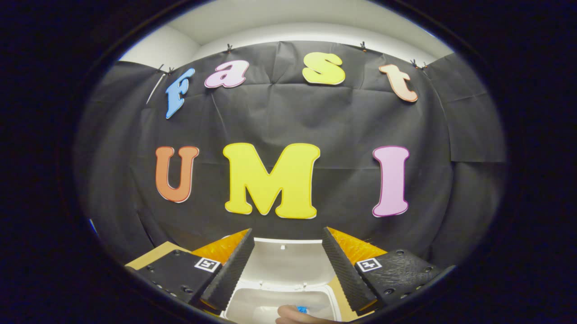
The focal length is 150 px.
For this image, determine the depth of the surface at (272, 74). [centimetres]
About 49.6 cm.
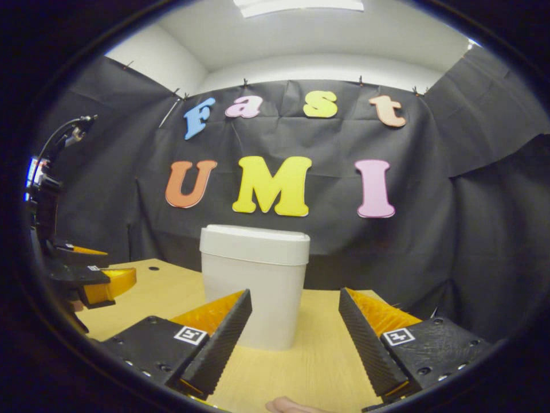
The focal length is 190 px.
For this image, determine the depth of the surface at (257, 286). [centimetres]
About 28.9 cm.
